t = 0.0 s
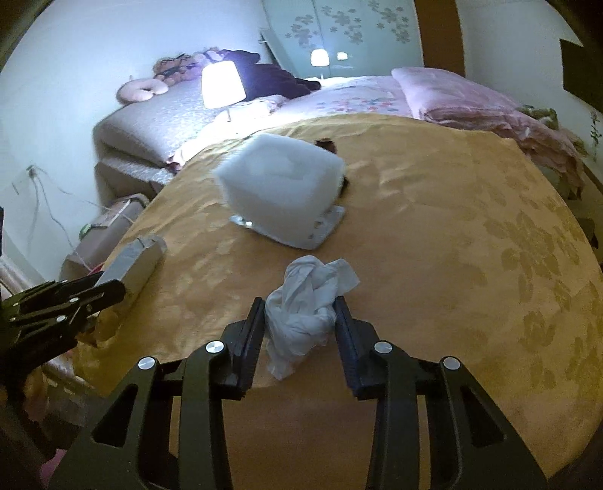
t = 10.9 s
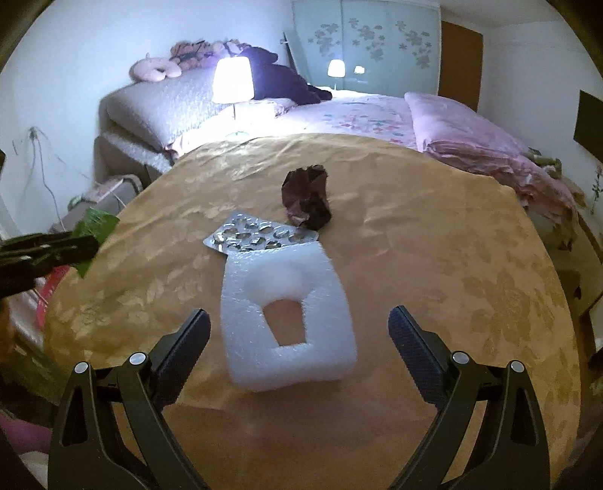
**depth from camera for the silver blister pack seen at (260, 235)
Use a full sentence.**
The silver blister pack seen at (260, 235) sits 209mm from the camera.

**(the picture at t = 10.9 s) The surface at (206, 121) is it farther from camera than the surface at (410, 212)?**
Yes.

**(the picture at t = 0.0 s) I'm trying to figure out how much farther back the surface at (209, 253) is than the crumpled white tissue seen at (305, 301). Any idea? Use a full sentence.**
The distance from the camera to the surface at (209, 253) exceeds that to the crumpled white tissue seen at (305, 301) by 78mm.

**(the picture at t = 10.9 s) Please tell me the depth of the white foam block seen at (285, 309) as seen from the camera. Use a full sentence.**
The white foam block seen at (285, 309) has a depth from the camera of 157mm.

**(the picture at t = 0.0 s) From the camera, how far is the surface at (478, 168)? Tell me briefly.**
The camera is separated from the surface at (478, 168) by 208mm.

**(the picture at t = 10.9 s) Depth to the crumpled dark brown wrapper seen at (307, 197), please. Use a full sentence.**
From the lens, the crumpled dark brown wrapper seen at (307, 197) is about 220mm away.

